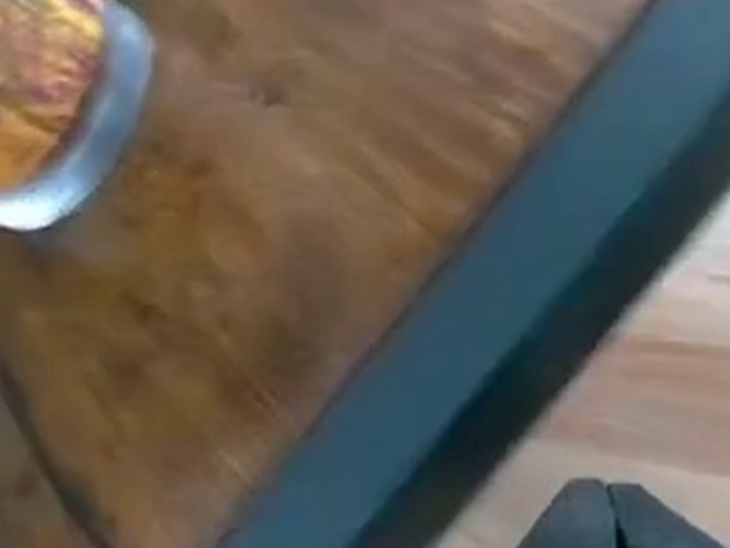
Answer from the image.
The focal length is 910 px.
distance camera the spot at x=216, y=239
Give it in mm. 123
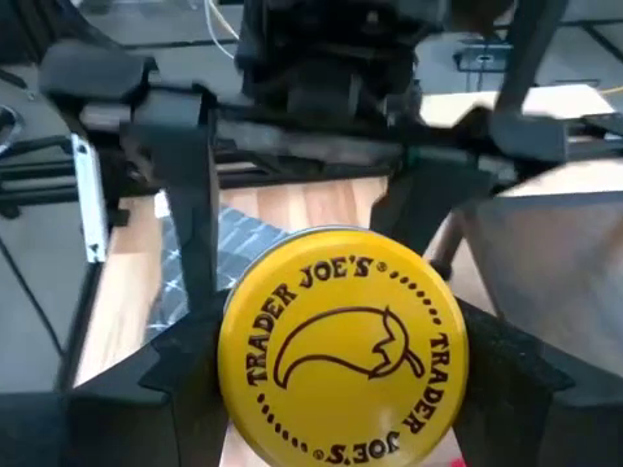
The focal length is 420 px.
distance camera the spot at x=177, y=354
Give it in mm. 68
